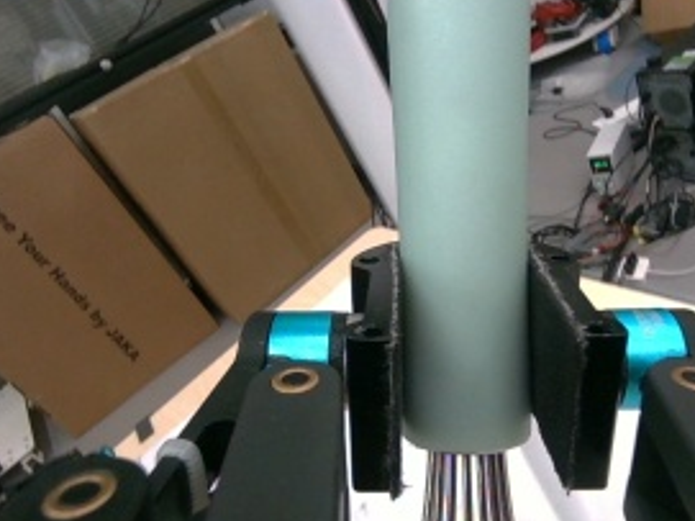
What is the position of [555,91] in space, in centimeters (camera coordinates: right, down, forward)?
(95.3, -77.6, 247.8)

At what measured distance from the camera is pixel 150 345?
6.965 ft

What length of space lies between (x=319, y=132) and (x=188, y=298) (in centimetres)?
80.4

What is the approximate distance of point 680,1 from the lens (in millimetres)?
2058

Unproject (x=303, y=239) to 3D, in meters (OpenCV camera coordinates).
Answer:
(-0.167, -0.081, 2.254)

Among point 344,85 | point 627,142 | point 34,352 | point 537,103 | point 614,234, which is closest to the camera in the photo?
point 344,85

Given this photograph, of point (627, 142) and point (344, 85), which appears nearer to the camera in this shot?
point (344, 85)

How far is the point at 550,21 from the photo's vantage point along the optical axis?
101.31 inches

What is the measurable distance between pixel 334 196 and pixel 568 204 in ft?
3.042

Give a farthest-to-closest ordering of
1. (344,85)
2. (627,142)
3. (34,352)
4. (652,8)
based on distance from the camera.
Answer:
(652,8) → (34,352) → (627,142) → (344,85)

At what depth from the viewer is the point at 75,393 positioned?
2.027m

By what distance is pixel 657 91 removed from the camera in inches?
57.42

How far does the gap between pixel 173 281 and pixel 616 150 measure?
161.2cm

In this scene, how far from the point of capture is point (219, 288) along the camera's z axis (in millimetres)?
2123

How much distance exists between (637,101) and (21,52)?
2.597m

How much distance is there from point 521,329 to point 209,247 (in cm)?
204.1

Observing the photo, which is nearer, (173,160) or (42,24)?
(173,160)

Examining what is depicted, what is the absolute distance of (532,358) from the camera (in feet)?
0.303

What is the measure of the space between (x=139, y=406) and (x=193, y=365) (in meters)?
0.228

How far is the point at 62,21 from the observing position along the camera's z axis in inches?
104.17

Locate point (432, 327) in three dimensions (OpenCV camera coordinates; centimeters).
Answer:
(1.4, 1.1, 9.0)

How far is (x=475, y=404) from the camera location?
91 mm

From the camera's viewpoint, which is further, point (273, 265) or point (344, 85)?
point (273, 265)
